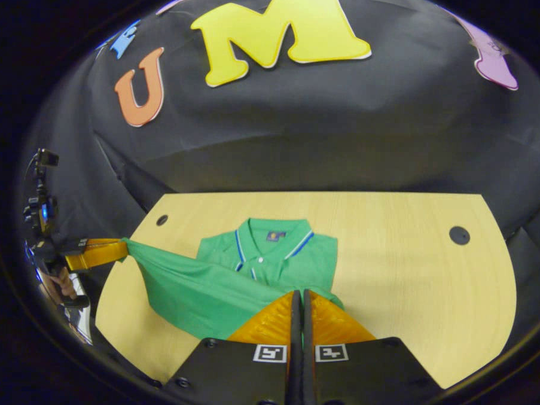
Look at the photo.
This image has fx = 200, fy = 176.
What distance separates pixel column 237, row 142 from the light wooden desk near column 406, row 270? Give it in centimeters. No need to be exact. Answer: Somewhere around 48 cm.
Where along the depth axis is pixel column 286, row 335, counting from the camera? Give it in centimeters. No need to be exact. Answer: Roughly 8 cm.
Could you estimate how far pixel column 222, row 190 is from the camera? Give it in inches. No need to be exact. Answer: Roughly 24 in.
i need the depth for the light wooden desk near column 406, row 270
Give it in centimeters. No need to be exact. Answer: I'd say 26 cm.
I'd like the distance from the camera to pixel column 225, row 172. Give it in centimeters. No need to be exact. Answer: About 55 cm.
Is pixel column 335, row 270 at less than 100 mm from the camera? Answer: No
